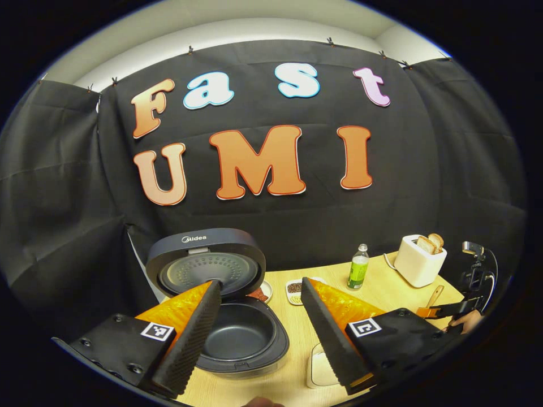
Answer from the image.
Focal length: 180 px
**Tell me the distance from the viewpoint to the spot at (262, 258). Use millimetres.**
303 mm.

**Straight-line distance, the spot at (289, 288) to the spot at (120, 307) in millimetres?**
944 mm.

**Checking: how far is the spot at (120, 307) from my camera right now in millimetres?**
566 mm.

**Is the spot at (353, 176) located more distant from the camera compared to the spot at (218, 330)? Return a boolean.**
True

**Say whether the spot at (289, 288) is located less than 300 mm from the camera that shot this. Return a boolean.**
False

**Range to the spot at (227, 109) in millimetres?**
641 mm.

